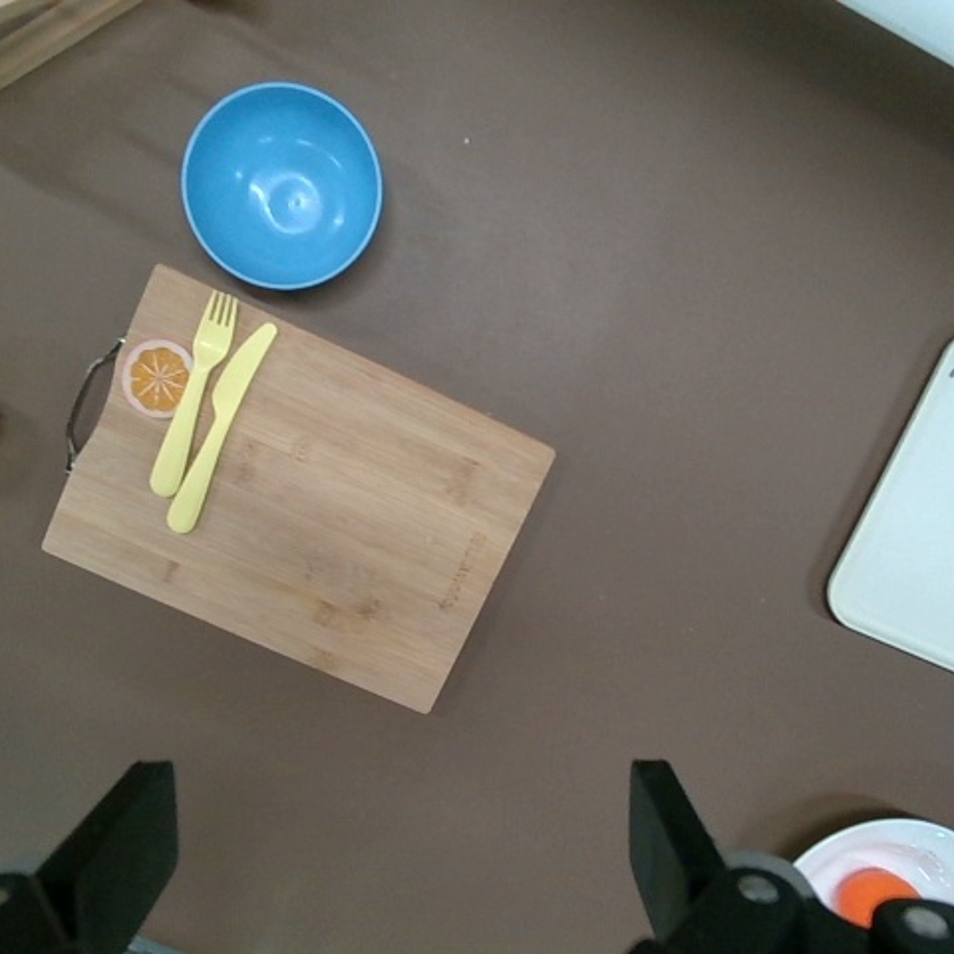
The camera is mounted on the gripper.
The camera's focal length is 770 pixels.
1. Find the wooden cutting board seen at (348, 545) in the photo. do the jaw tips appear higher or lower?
Lower
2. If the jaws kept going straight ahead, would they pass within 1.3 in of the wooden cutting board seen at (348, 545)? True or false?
False
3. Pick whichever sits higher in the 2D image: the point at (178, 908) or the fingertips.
The fingertips
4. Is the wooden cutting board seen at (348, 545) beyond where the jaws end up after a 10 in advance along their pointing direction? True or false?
True
